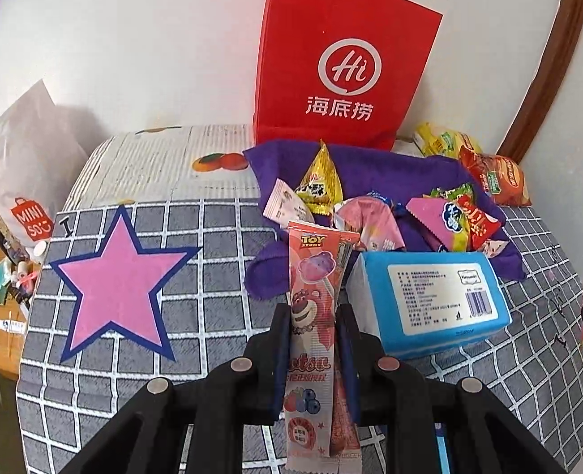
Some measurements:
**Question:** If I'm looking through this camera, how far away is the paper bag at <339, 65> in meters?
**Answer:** Roughly 0.296 m

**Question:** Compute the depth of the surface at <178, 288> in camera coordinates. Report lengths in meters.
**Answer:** Roughly 0.247 m

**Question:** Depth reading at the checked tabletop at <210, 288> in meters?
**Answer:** Roughly 0.251 m

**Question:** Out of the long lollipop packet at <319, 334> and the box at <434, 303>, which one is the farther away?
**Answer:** The box

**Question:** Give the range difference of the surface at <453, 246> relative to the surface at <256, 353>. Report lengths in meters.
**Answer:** Roughly 0.191 m

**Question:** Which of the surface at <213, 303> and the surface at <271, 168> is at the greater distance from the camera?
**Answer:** The surface at <271, 168>

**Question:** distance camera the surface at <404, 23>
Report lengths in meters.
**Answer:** Roughly 0.247 m

